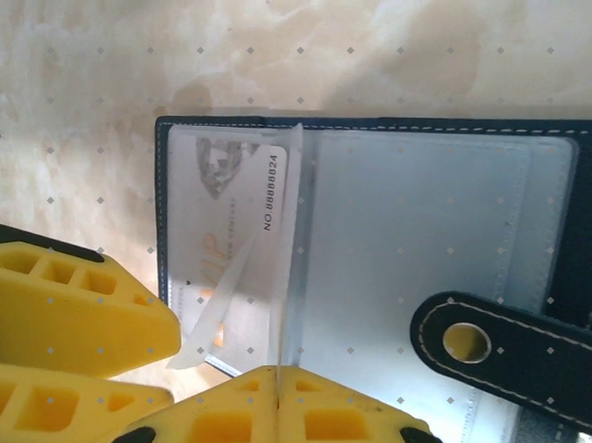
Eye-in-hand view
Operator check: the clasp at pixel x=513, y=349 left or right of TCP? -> Relative to the gripper, the clasp at pixel x=513, y=349 is on the right.
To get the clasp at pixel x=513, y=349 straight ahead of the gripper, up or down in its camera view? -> To aim directly at the clasp at pixel x=513, y=349, the end effector must shift, in its own camera frame, up.
